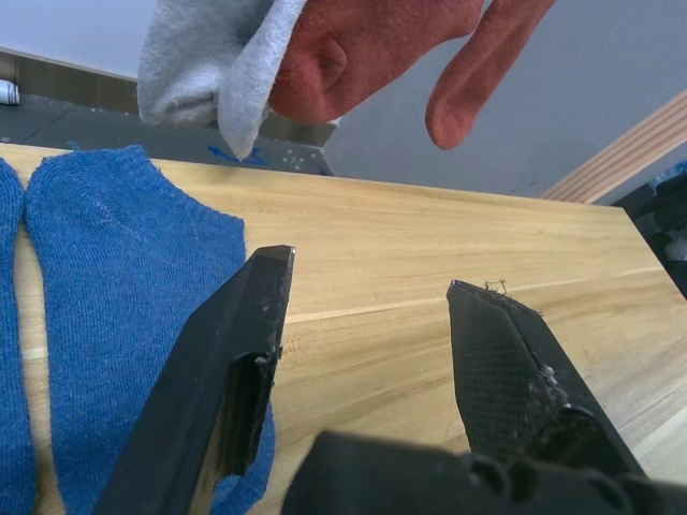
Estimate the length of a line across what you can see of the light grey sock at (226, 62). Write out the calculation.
True size ≈ 5.6 cm
Edge pixels: (147, 35), (274, 79)
Size in pixels = sqrt((274 - 147)^2 + (79 - 35)^2) = 134 px
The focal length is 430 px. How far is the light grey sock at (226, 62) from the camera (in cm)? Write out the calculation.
Distance = focal length * true size / size in pixels = 430 * 5.6 / 134 = 18.0 cm
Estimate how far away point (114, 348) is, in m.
0.160
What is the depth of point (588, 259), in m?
0.464
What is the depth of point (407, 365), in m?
0.266
